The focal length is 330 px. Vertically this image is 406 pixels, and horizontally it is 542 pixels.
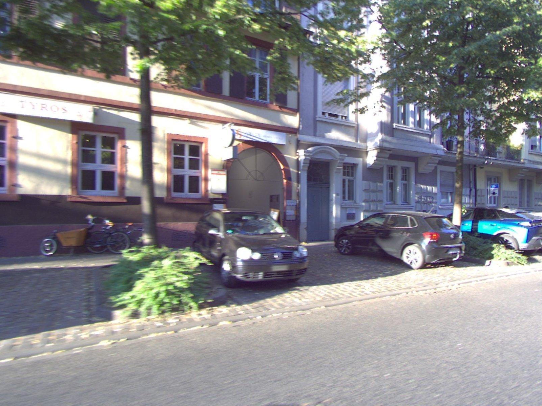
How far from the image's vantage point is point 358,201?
50.8 feet

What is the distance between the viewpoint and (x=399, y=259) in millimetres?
9591

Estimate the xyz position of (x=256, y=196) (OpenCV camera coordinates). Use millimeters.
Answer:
(-717, -316, 16507)

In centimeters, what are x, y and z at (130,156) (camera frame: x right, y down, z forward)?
(-450, -142, 1089)

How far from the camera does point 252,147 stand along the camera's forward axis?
15.3 metres

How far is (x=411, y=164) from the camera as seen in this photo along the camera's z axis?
56.8 ft

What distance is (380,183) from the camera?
16182 millimetres

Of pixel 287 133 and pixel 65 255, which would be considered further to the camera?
pixel 287 133

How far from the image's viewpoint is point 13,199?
31.0ft

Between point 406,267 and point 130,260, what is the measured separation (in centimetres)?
652

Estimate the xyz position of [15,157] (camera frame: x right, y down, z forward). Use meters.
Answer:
(-7.05, -1.22, 9.51)

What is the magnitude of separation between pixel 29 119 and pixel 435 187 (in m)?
18.1

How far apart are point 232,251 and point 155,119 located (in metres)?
6.97

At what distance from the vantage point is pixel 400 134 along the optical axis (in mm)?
15777

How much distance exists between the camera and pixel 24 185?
961cm

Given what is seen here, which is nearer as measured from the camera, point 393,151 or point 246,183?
point 393,151

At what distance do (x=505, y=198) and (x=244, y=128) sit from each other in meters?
19.1

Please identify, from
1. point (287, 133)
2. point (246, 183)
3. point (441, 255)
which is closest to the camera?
point (441, 255)

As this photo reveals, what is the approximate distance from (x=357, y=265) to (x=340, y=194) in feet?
22.0

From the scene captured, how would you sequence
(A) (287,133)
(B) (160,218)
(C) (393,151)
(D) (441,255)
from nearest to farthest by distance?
(D) (441,255)
(B) (160,218)
(A) (287,133)
(C) (393,151)

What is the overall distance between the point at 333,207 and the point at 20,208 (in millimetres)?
11036

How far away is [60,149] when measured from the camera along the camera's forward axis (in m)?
10.0

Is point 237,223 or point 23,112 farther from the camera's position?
point 23,112
